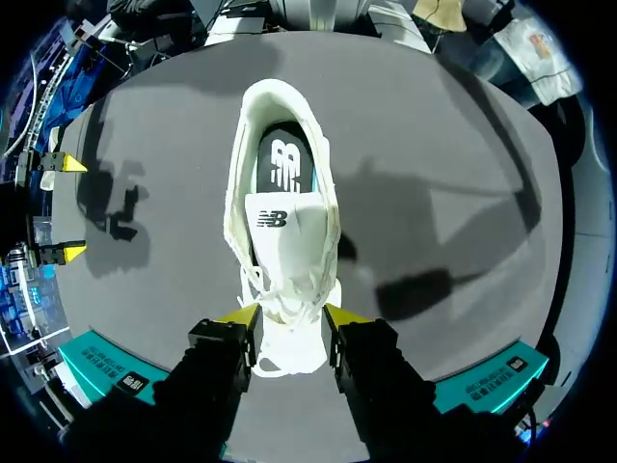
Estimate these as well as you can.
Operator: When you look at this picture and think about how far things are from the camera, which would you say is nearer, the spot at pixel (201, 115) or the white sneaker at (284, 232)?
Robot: white sneaker at (284, 232)
